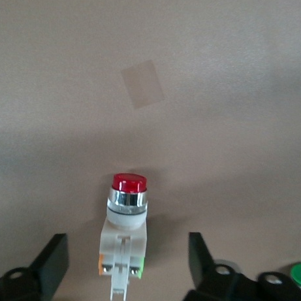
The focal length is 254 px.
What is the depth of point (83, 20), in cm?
17.2
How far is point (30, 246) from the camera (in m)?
0.196
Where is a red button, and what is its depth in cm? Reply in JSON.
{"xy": [126, 222], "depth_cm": 16.6}
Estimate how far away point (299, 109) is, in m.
0.188
